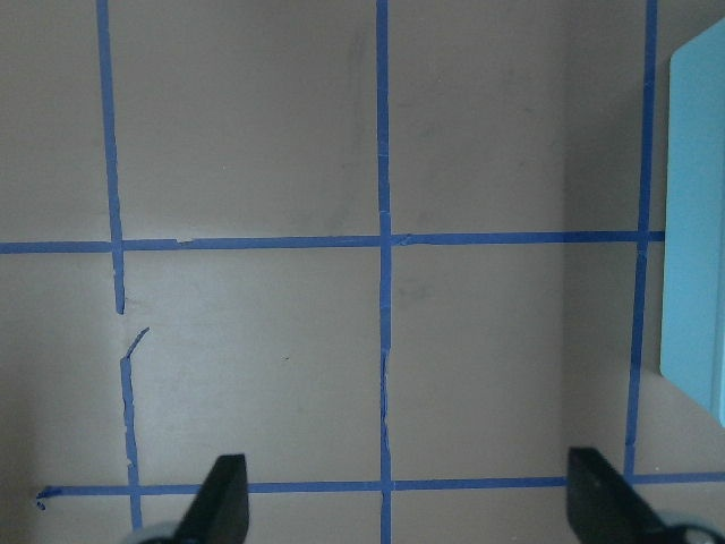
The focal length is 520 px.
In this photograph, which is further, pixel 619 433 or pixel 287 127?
pixel 619 433

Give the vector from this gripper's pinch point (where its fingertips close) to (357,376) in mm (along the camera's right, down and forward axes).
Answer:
(-22, 43, 340)

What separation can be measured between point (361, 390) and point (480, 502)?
0.166 meters

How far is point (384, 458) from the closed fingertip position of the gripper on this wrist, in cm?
37.3

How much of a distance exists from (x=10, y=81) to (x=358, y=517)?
518 mm

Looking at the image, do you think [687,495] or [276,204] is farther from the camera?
[687,495]

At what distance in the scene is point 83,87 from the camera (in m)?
0.461

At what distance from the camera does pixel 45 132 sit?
0.466m

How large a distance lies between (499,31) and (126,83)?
33.1 centimetres

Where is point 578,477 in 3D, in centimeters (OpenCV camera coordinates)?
(5.5, 5.5, 13.7)

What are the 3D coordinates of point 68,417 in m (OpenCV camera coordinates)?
(-0.290, 0.144, 0.503)

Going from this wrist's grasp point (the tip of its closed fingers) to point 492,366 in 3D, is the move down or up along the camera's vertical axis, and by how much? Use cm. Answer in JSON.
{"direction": "down", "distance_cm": 3.4}

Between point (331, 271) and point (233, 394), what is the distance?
15.2 cm

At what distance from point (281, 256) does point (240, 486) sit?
356mm

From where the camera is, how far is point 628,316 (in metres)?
0.494

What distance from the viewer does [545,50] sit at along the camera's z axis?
0.460m

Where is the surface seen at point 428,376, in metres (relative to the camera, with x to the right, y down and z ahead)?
(0.057, 0.104, 0.500)

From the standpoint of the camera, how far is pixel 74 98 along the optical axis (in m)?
0.462

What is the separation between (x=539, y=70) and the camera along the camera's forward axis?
462 millimetres

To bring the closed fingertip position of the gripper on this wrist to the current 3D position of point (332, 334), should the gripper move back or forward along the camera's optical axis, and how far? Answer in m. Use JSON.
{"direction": "forward", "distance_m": 0.334}

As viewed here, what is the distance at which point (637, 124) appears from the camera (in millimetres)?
469

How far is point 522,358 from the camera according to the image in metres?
0.499

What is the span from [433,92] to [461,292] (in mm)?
183

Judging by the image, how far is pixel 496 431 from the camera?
50.9 cm
